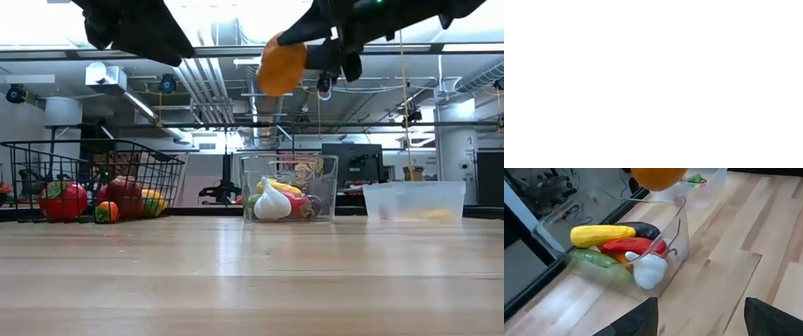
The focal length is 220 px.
**From the jaws, how far left or right is the yellow pepper at (601, 234)? I need it in centimetres.**
16.3 to the left

**How far in front of the end effector tip, along its axis, is the yellow pepper at (601, 234)? I need it in centimetres.**
30.4

